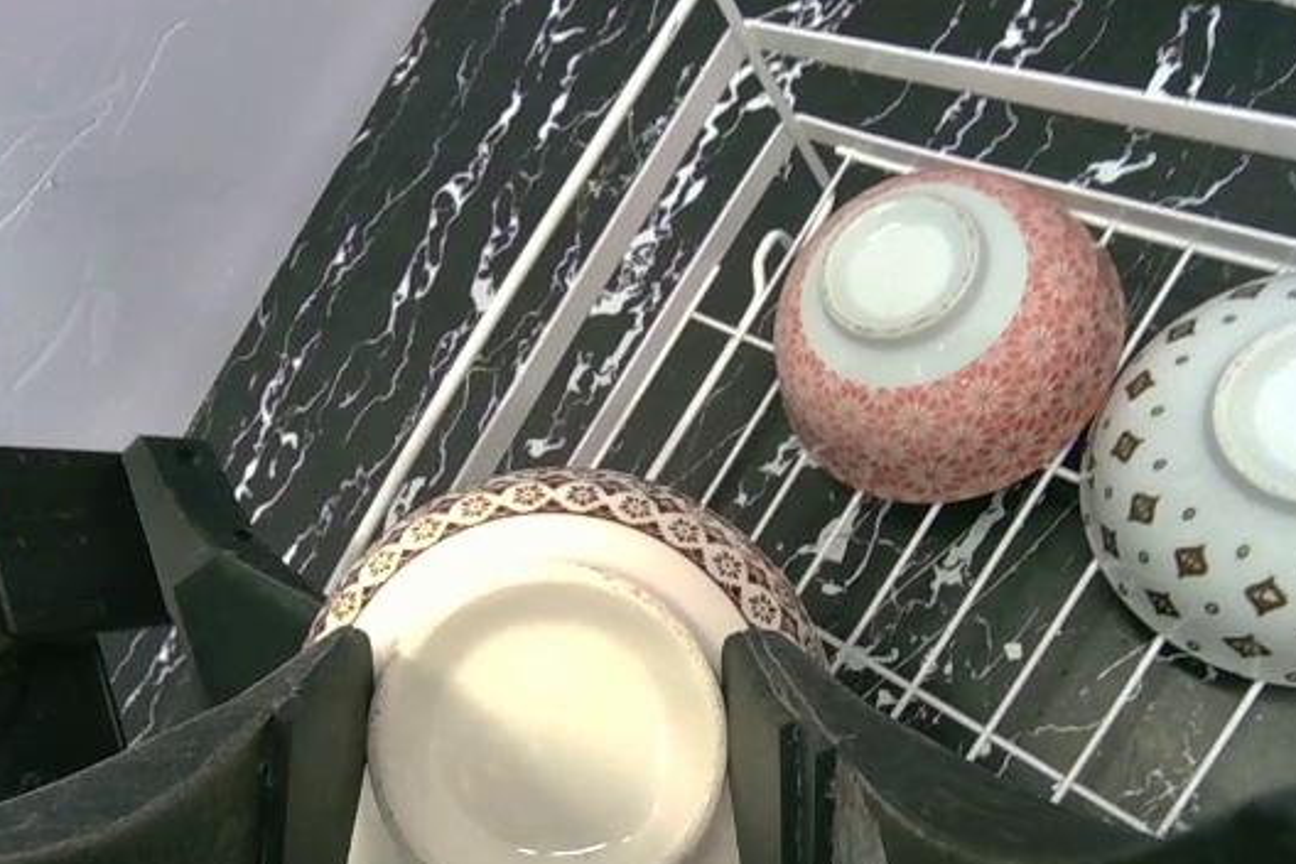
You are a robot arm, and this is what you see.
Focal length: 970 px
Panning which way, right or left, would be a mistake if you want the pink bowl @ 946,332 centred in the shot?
left
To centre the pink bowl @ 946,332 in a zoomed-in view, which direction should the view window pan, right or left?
right
